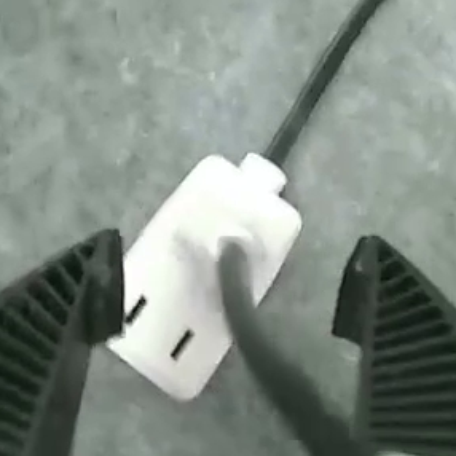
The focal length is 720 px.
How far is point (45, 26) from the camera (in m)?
0.189
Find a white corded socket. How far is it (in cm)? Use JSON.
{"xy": [176, 340], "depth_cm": 15.3}
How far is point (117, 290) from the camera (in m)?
0.122
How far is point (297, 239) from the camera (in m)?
0.182
